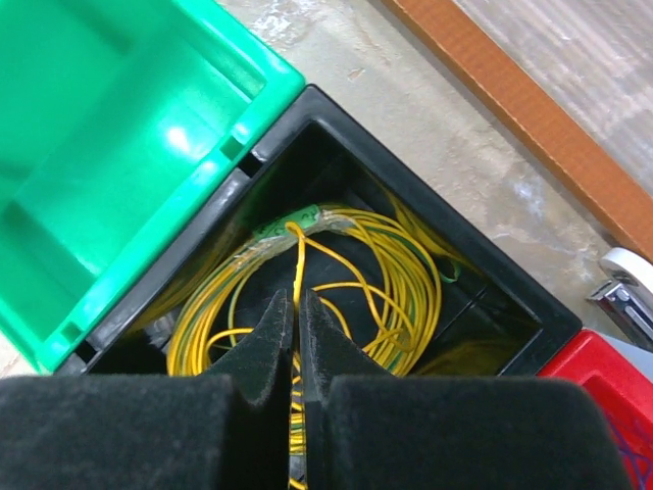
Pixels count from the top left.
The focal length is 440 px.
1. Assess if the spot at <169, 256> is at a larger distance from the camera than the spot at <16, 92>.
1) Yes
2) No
2) No
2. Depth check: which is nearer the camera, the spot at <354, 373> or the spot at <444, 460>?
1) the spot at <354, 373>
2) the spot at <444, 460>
2) the spot at <444, 460>
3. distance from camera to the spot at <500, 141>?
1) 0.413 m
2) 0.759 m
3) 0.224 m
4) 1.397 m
3) 0.224 m
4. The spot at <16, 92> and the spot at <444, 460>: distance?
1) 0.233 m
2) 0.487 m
1) 0.233 m
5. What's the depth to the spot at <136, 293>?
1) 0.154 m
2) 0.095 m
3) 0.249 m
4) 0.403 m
1) 0.154 m
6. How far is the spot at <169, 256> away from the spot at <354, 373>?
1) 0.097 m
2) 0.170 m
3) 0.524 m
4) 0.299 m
1) 0.097 m
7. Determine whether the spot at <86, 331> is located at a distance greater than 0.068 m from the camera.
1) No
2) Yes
2) Yes
